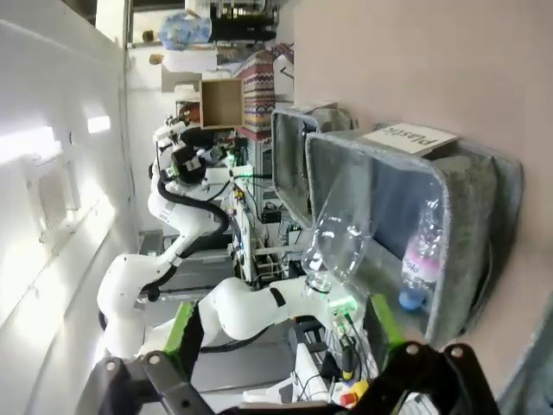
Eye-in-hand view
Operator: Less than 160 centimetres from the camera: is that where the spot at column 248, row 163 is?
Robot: no
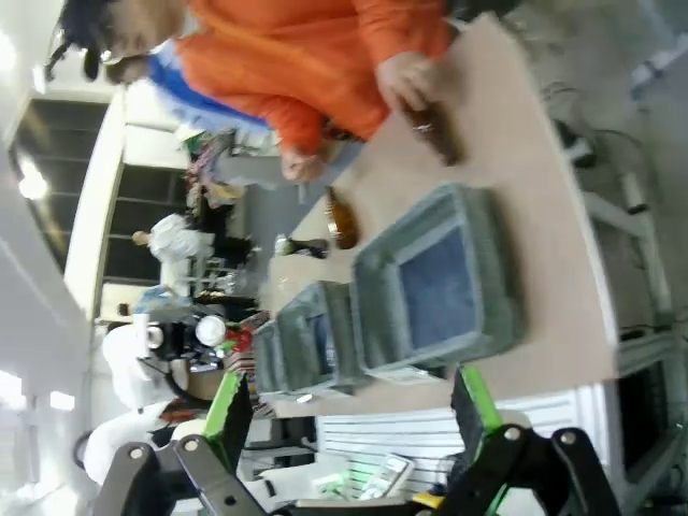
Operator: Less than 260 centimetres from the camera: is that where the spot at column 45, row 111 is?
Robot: no
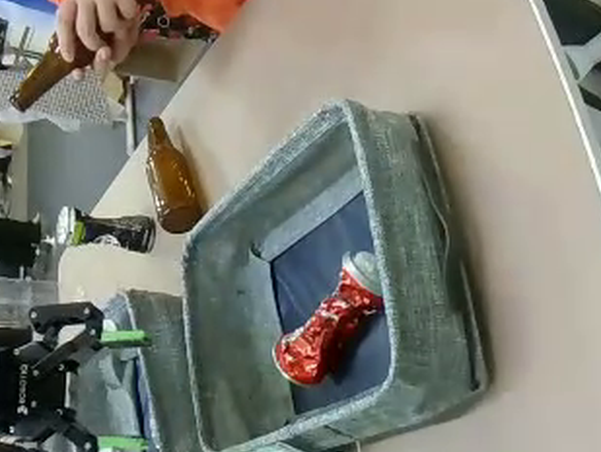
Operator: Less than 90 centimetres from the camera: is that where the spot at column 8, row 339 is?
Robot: yes
